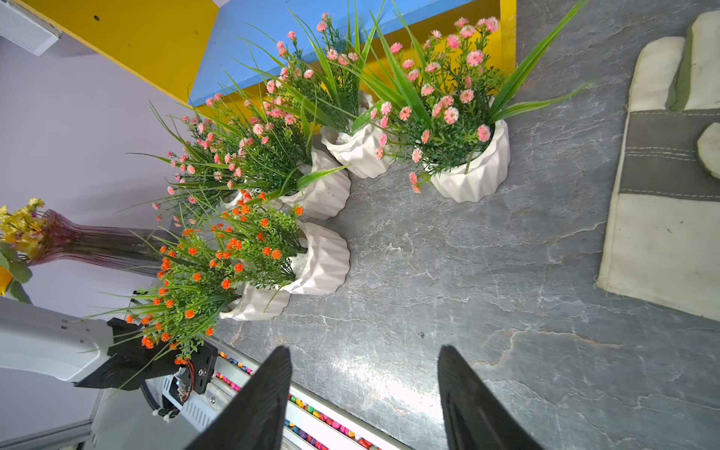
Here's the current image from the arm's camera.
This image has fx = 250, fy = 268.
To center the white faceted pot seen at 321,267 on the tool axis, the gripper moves 0.05 metres left and 0.10 metres down.
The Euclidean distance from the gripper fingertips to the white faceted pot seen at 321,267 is 0.22 metres.
